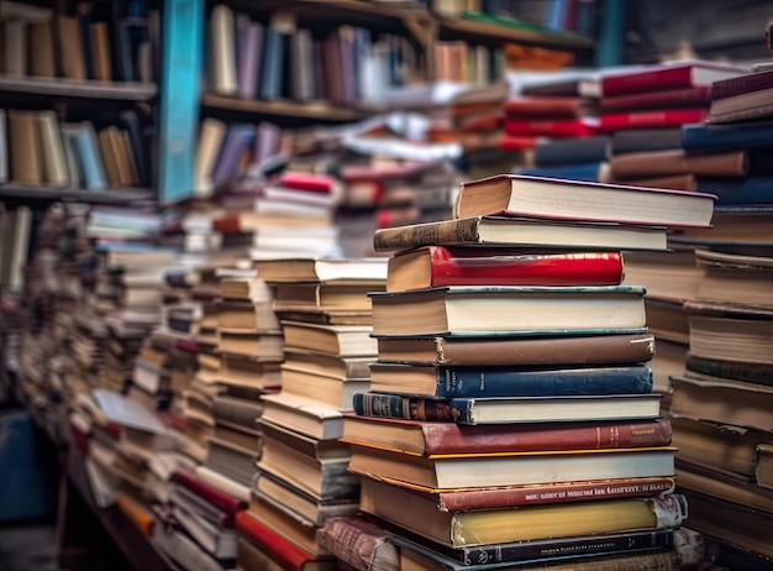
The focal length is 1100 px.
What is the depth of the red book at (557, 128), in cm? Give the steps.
Opposite edges: (504, 128), (599, 128)
Physical size ≈ 19.8 cm
Size in the image = 599 - 504 = 95 px
Distance = focal length * physical size / size in the image = 1100 * 19.8 / 95 = 229.3 cm
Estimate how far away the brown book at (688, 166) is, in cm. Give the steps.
Opposite edges: (610, 166), (749, 161)
Physical size ≈ 18.6 cm
Size in the image = sqrt((749 - 610)^2 + (166 - 161)^2) = 139 px
Distance = focal length * physical size / size in the image = 1100 * 18.6 / 139 = 147.2 cm
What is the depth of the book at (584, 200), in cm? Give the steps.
Opposite edges: (457, 195), (714, 205)
Physical size ≈ 26.2 cm
Size in the image = sqrt((714 - 457)^2 + (205 - 195)^2) = 257 px
Distance = focal length * physical size / size in the image = 1100 * 26.2 / 257 = 112.1 cm
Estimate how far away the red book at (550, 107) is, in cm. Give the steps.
Opposite edges: (503, 107), (597, 108)
Physical size ≈ 19.6 cm
Size in the image = sqrt((597 - 503)^2 + (108 - 107)^2) = 94 px
Distance = focal length * physical size / size in the image = 1100 * 19.6 / 94 = 229.4 cm
